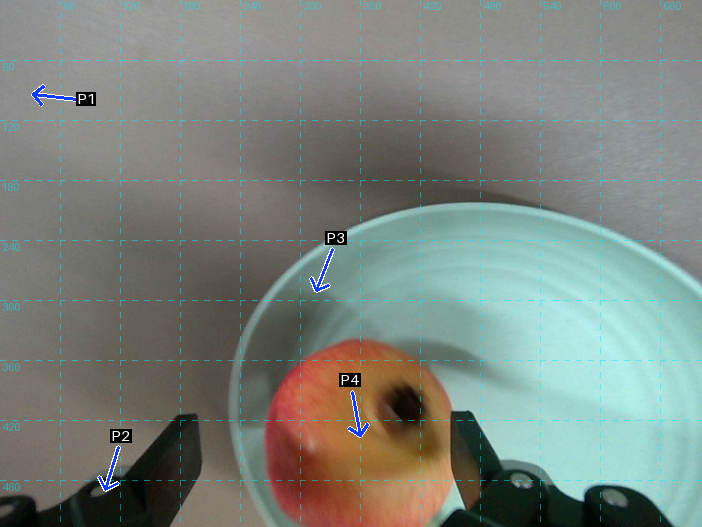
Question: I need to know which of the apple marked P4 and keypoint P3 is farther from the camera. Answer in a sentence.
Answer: When the apple marked P4 and keypoint P3 are compared by camera distance, the farther is keypoint P3.

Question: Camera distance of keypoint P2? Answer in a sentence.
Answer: Looking through the camera, keypoint P2 is about 10.3 cm away.

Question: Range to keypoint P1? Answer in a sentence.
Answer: Keypoint P1 appears at a camera distance of 23.0 cm.

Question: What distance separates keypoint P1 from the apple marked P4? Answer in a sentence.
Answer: The Euclidean distance from keypoint P1 to the apple marked P4 measures 24.8 cm.

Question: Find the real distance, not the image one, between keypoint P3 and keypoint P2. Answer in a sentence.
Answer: Measured point to point, keypoint P3 and keypoint P2 are 11.2 cm apart.

